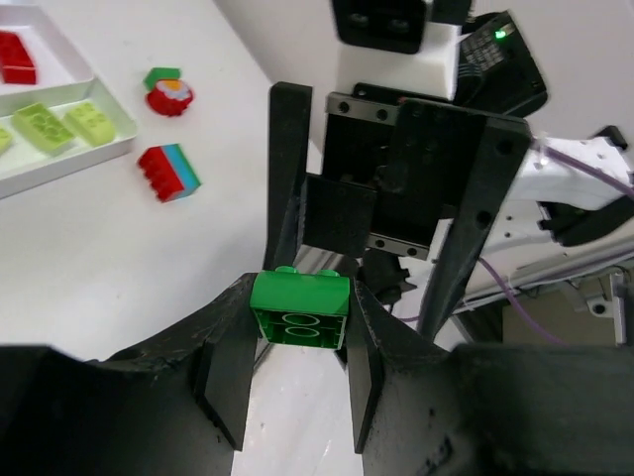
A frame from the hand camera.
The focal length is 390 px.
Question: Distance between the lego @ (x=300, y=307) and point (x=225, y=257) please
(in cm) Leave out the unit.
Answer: 42.7

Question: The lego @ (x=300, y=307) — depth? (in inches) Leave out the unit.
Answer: 4.9

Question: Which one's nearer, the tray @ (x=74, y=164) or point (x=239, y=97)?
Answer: tray @ (x=74, y=164)

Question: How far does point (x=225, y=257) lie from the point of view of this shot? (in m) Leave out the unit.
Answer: 0.535

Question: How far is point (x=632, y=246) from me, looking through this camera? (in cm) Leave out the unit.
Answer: 69.0

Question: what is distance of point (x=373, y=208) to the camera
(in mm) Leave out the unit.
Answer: 221

